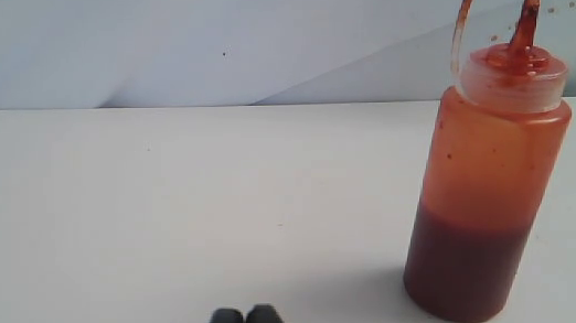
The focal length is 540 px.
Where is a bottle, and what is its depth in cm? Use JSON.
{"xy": [503, 118], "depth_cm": 29.9}
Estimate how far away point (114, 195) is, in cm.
51.8
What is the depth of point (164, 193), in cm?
52.3
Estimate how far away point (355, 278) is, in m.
0.42
